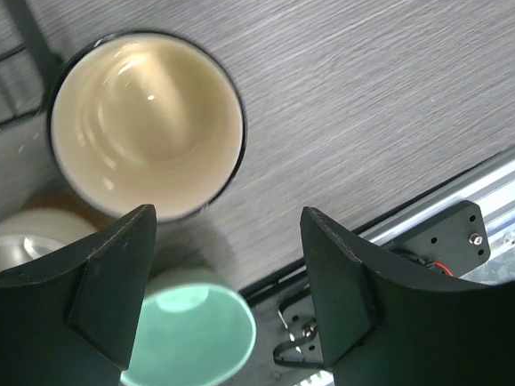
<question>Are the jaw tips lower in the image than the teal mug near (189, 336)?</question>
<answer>no</answer>
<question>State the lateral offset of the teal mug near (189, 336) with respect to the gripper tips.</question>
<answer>3.1 cm left</answer>
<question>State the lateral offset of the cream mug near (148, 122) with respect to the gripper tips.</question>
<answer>5.6 cm left</answer>
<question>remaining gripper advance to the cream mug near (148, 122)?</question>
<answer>9.7 cm</answer>
